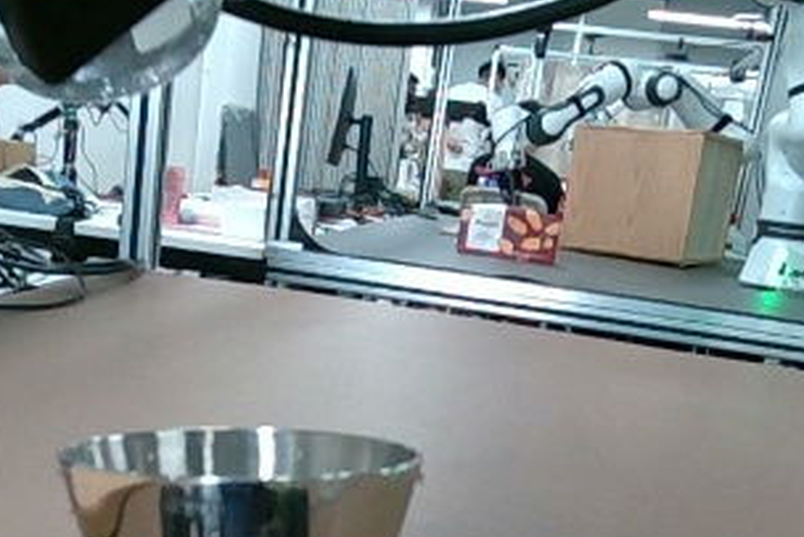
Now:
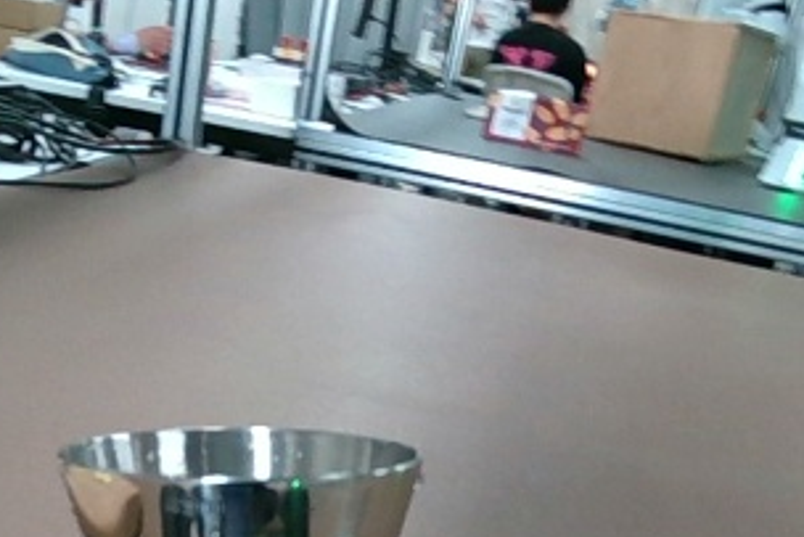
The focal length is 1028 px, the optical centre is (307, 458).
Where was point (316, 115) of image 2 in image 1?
[285, 235]
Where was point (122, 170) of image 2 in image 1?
[71, 291]
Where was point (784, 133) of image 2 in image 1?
[759, 234]
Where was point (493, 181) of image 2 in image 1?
[469, 291]
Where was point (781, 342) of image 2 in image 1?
[779, 435]
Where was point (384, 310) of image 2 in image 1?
[339, 420]
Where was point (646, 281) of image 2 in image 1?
[629, 379]
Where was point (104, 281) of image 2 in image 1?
[25, 401]
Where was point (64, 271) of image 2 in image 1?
out of view
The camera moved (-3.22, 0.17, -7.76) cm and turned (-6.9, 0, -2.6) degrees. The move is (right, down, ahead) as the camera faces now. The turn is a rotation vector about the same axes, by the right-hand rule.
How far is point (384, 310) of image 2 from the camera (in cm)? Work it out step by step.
Same point in image 1: (339, 420)
Lens distortion: small
Corrected for the turn = (339, 420) rotated by (6.9, 0, 2.6) degrees = (344, 296)
Shift in x = 344 - 384 = -40 px
Pixels from centre = 344 - 307 = 37 px
Depth = (focal length * move right - pixels from centre * move ahead) / shift = (1028 * (-3.22) - 37 * (-7.76)) / (-40) = (-3310.16 - (-287.12)) / (-40) = -3023.04 / (-40) = 75.6 cm
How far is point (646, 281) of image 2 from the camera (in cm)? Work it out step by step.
Same point in image 1: (629, 379)
Lens distortion: small
Corrected for the turn = (629, 379) rotated by (6.9, 0, 2.6) degrees = (640, 268)
Shift in y = 268 - 281 = -13 px
Pixels from centre = 268 - 458 = -190 px
Depth = (focal length * move down - pixels from centre * move ahead) / shift = (1028 * 0.17 - (-190) * (-7.76)) / (-13) = (174.76 - 1474.4) / (-13) = -1299.64 / (-13) = 100.0 cm
